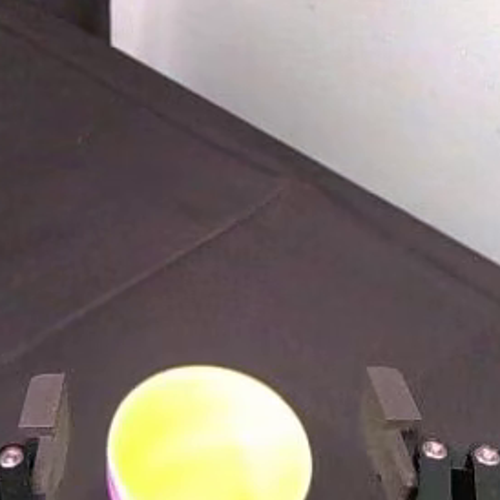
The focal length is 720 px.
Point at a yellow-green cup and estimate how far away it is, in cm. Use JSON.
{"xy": [208, 457], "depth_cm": 25.4}
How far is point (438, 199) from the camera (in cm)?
78.1
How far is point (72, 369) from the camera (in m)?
0.363
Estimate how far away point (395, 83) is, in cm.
77.2
